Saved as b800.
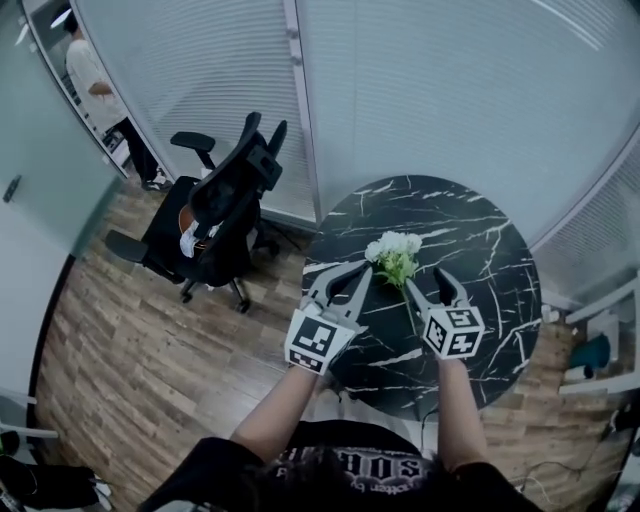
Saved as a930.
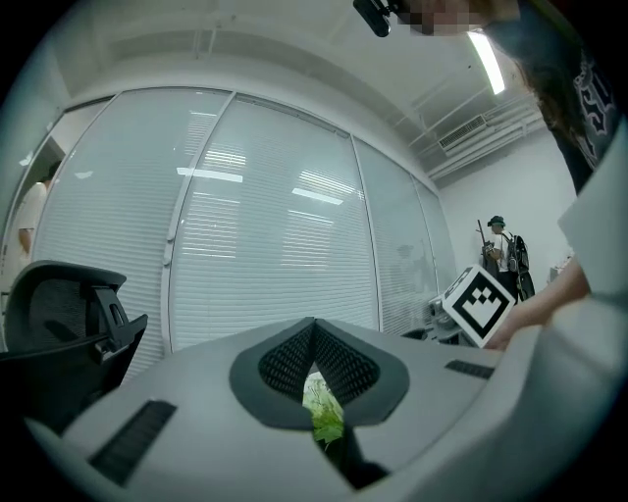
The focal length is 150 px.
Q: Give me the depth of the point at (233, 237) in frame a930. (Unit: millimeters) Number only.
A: 585
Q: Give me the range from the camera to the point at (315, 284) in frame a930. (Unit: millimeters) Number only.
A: 710
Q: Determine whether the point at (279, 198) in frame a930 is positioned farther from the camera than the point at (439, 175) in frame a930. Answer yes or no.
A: no
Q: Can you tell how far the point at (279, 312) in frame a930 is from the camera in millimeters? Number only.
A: 608
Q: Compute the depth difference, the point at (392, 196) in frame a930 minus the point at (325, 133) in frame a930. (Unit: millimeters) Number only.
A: 207
